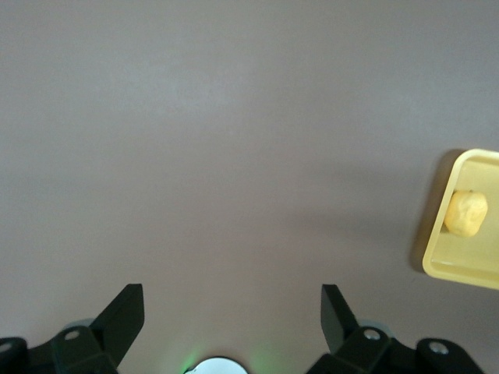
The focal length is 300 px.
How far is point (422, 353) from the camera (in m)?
0.095
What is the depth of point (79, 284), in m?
0.694
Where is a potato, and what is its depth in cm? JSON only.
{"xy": [466, 213], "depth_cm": 55.5}
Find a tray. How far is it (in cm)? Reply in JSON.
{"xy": [468, 269], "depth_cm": 61.3}
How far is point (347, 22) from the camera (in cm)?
53.8
